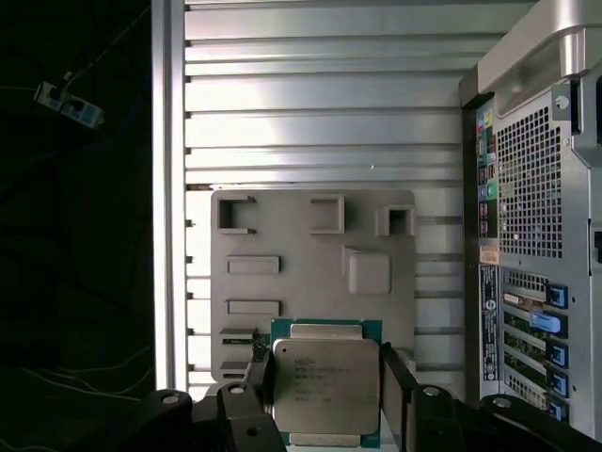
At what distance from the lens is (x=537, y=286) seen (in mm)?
287

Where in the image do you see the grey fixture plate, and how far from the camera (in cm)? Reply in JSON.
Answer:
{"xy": [310, 273], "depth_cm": 39.8}

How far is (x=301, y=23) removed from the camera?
0.40 metres

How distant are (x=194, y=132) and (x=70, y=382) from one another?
4.096 ft

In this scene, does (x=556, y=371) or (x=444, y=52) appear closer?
(x=556, y=371)

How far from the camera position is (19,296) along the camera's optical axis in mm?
1255

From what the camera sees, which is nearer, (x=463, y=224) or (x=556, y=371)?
(x=556, y=371)

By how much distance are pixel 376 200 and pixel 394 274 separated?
8.1 centimetres

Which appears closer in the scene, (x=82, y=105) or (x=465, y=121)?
(x=465, y=121)

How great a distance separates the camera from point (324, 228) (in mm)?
397

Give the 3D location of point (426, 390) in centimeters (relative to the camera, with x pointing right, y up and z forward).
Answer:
(3.7, -4.6, 10.9)

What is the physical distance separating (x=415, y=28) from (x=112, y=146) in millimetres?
1121

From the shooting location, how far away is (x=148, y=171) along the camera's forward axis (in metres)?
1.23

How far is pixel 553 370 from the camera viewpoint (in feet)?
0.86

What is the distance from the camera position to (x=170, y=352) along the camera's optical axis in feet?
1.35

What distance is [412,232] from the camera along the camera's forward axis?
0.36 metres

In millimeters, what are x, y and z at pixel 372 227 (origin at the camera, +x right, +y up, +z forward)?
(77, 6, 397)

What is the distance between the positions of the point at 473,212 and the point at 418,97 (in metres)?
0.14
